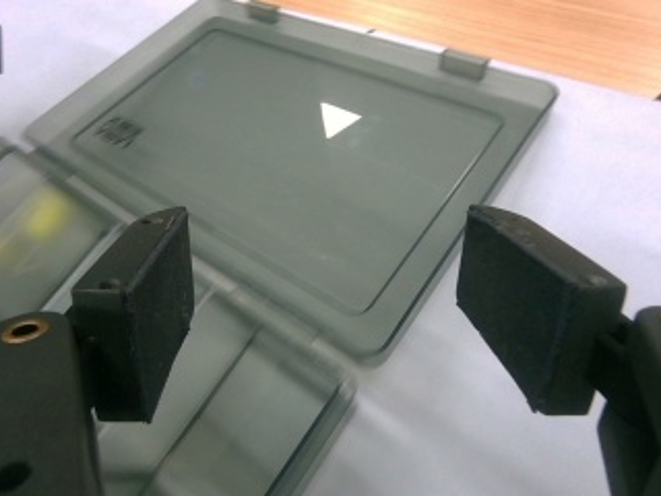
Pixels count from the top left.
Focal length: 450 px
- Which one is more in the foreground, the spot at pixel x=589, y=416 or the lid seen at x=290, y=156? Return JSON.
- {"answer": "spot at pixel x=589, y=416"}
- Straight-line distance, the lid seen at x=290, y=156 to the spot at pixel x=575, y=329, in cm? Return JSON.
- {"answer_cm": 15.8}
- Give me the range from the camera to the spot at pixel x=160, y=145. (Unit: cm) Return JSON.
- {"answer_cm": 22.7}
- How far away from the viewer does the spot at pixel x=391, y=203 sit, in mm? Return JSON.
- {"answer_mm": 185}
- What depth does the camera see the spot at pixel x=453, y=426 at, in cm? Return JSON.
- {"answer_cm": 14.5}
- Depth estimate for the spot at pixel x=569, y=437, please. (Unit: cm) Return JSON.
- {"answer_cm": 13.8}
